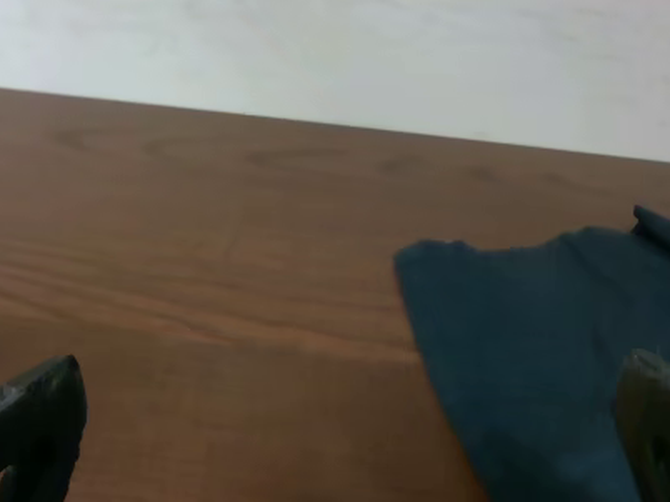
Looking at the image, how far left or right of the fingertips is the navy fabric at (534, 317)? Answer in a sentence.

Lining my fingers up with the navy fabric at (534, 317) takes a sideways move of 12.0 cm right.

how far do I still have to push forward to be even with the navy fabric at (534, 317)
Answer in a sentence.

Moving straight along its axis, the tool tip reaches the level of the navy fabric at (534, 317) after 21.2 cm.

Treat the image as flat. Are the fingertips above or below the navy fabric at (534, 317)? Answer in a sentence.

In the image, the fingertips are below the navy fabric at (534, 317).

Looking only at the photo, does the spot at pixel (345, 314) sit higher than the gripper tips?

Yes.

